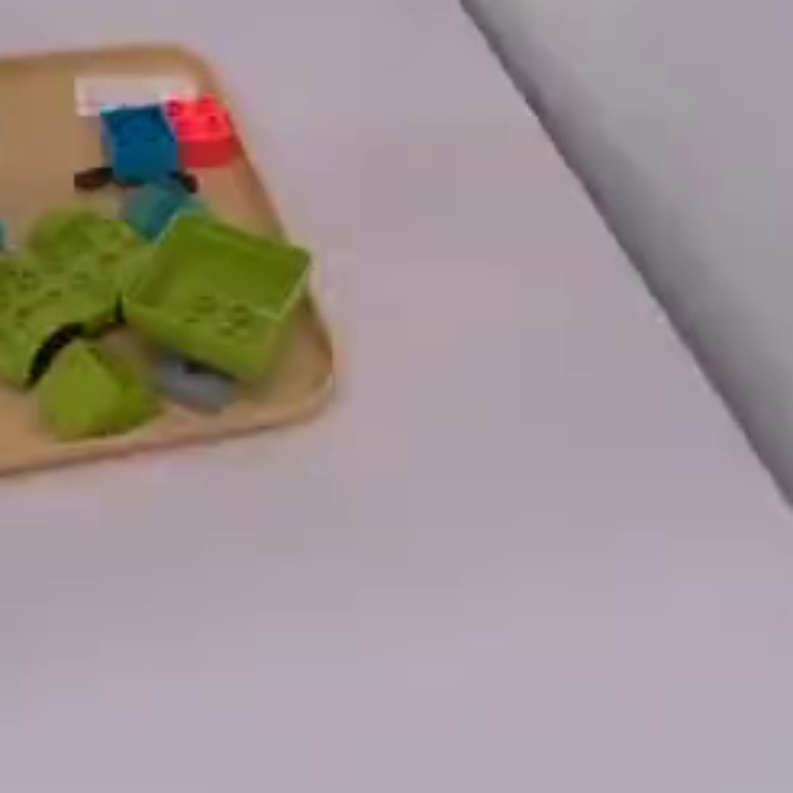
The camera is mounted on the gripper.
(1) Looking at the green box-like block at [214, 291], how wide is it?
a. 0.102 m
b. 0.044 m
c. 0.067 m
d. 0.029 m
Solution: c. 0.067 m
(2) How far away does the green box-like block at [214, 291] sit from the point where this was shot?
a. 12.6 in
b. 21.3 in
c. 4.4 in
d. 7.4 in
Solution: b. 21.3 in
